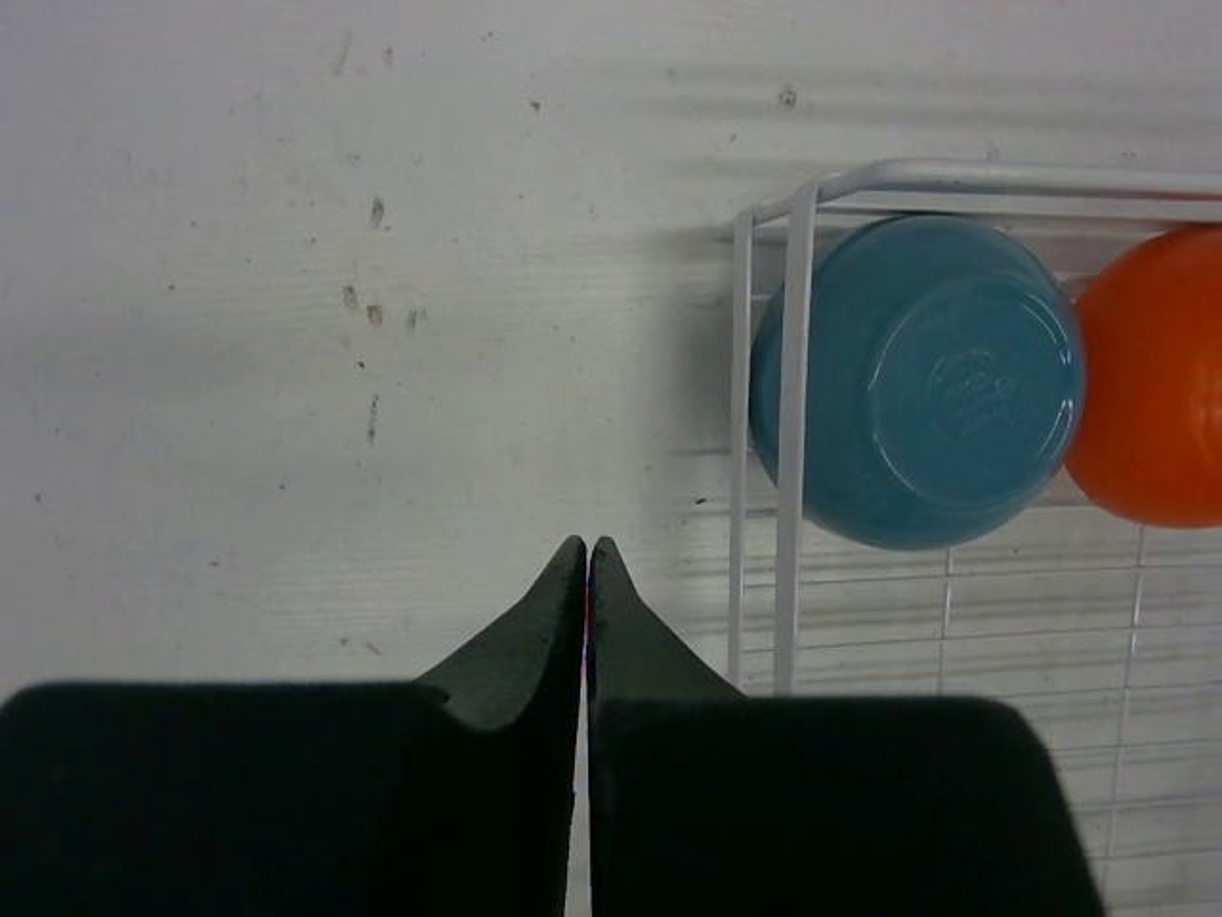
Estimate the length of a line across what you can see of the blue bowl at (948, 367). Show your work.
Real size ≈ 10.6 cm
Opposite edges: (940, 546), (950, 216)
Size in the image = sqrt((950 - 940)^2 + (546 - 216)^2) = 330 px
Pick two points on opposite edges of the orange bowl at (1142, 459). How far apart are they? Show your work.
Real size ≈ 10.1 cm
Opposite edges: (1144, 243), (1144, 522)
Size in the image = 522 - 243 = 279 px
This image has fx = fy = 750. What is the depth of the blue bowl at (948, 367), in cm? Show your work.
Distance = focal length * real size / size in the image = 750 * 10.6 / 330 = 24.1 cm
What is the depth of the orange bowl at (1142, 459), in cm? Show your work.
Distance = focal length * real size / size in the image = 750 * 10.1 / 279 = 27.2 cm
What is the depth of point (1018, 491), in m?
0.23
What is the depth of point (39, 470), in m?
0.28
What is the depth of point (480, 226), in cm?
28.2
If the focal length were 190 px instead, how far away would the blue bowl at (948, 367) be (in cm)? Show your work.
Distance = focal length * real size / size in the image = 190 * 10.6 / 330 = 6.1 cm
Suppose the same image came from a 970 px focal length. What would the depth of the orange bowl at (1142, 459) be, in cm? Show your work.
Distance = focal length * real size / size in the image = 970 * 10.1 / 279 = 35.1 cm
